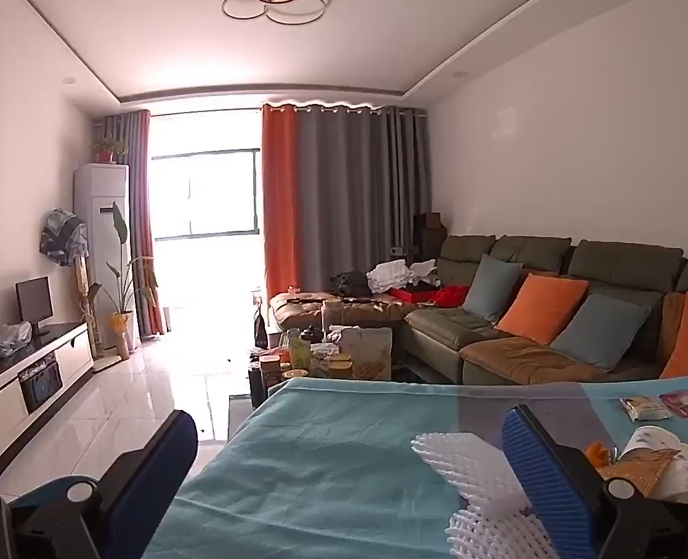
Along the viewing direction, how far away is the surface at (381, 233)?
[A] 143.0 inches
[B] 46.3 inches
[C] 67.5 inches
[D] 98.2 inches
A
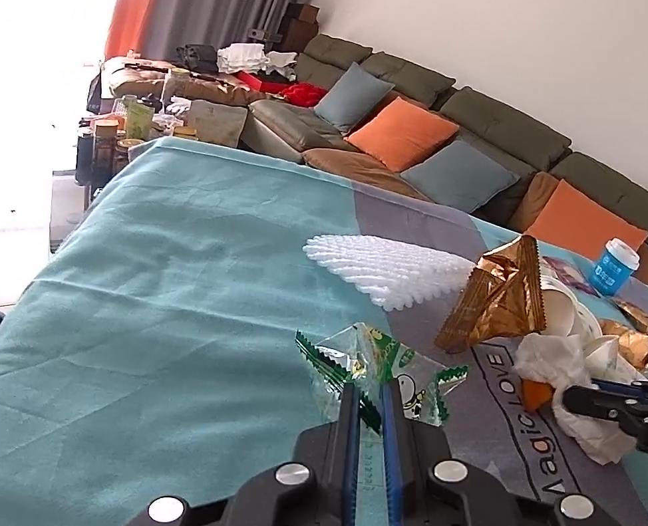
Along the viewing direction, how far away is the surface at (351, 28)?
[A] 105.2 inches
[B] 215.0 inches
A
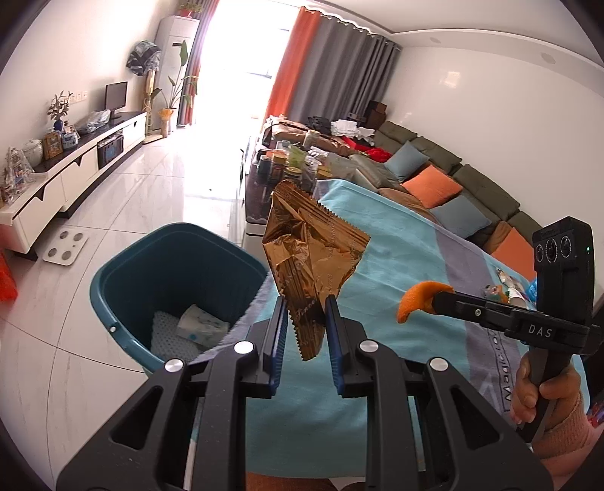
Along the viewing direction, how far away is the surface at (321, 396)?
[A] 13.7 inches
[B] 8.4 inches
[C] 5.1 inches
C
